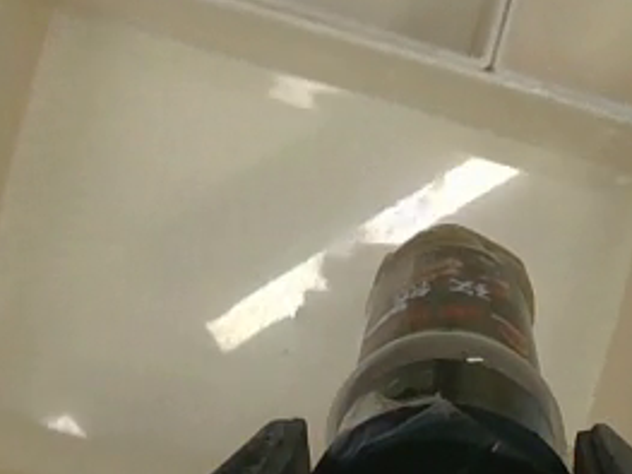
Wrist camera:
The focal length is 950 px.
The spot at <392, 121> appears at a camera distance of 0.337 meters.
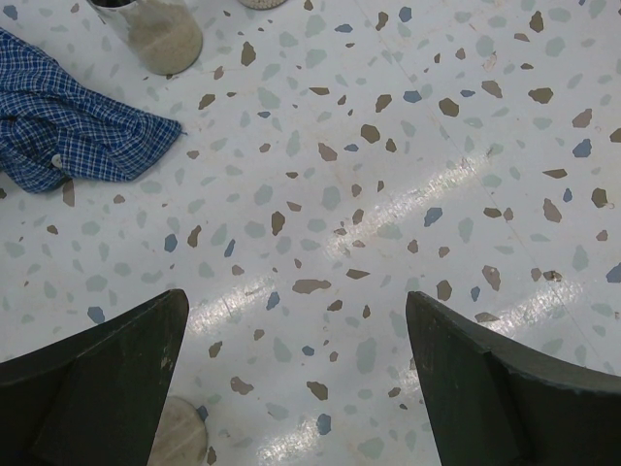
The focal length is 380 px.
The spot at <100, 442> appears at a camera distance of 0.086 meters.
